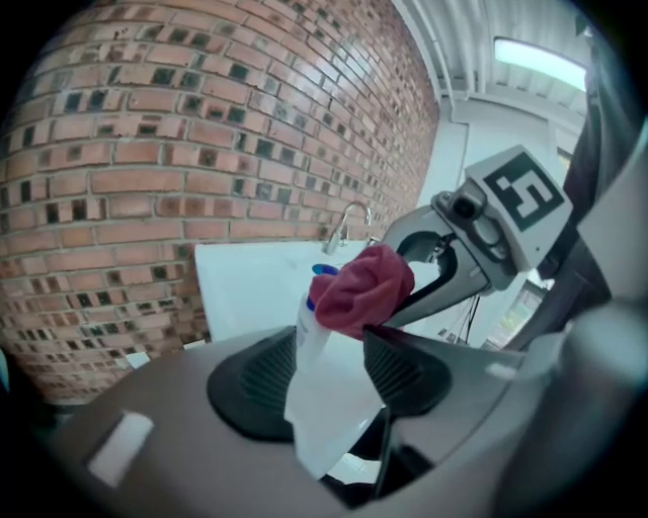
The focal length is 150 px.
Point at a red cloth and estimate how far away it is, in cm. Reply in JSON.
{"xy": [370, 286], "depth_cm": 9.7}
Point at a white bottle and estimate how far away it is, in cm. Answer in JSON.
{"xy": [311, 337], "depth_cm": 17.7}
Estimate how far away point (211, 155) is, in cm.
28.1
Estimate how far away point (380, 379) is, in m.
0.071
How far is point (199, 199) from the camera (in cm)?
31.1
